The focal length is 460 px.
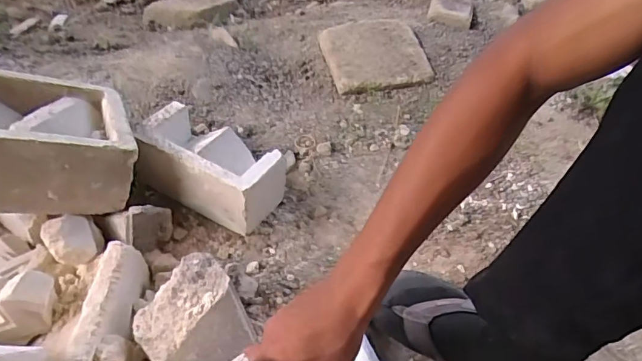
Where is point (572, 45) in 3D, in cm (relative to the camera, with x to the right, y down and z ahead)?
(16.8, -9.0, 28.9)

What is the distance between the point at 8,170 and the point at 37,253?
0.117 m

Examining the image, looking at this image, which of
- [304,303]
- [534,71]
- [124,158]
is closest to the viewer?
[534,71]

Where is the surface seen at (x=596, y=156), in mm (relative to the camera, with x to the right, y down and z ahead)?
(182, -16, 283)

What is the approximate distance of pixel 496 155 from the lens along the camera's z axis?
0.381m

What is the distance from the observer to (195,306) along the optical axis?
52.1cm

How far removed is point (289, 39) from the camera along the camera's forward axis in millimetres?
1053

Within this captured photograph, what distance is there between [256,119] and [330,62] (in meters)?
0.198

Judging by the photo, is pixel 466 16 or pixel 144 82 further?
pixel 466 16

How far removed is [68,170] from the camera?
1.897ft

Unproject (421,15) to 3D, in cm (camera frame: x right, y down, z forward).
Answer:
(26.2, -42.8, 116.9)

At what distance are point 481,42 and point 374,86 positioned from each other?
342 millimetres

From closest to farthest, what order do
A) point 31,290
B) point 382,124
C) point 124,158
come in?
point 31,290 → point 124,158 → point 382,124

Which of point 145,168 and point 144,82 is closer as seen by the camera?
point 145,168

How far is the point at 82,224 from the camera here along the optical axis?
0.620 meters

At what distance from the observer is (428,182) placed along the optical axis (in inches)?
14.67

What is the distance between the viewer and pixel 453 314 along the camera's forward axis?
548 millimetres

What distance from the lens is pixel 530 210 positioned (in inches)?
28.26

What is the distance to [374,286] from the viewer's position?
0.389m

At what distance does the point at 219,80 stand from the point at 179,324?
53.8cm

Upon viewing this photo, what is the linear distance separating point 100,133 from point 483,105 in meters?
0.519

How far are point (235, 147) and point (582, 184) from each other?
1.649ft

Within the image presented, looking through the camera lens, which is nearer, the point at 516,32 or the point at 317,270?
the point at 516,32
